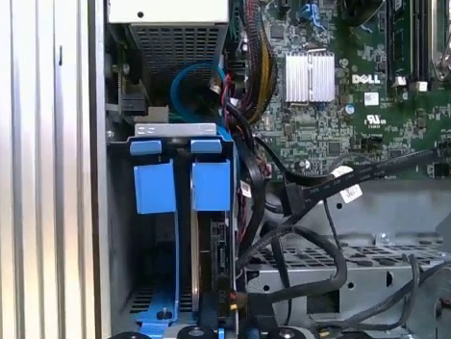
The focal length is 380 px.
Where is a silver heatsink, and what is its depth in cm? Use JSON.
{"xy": [311, 71], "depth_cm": 33.4}
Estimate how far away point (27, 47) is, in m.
0.348
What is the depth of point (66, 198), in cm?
35.2
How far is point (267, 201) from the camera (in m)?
0.345
